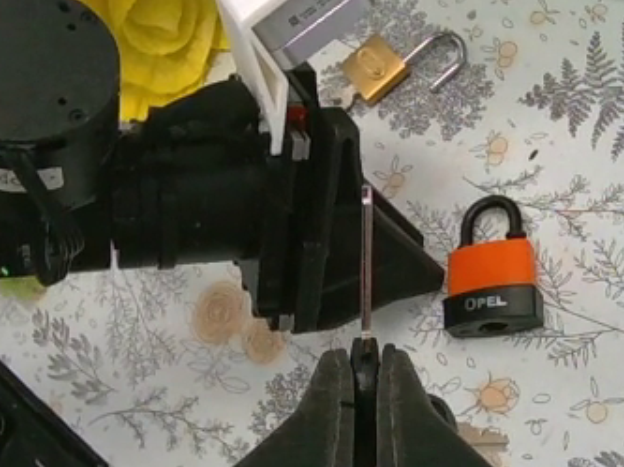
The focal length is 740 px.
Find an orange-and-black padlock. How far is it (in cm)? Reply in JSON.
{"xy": [495, 299], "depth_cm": 34.0}
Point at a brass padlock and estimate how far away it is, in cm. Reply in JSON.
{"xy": [373, 70], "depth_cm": 44.0}
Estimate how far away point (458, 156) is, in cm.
40.3
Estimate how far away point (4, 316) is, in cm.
54.1
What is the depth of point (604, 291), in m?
0.343
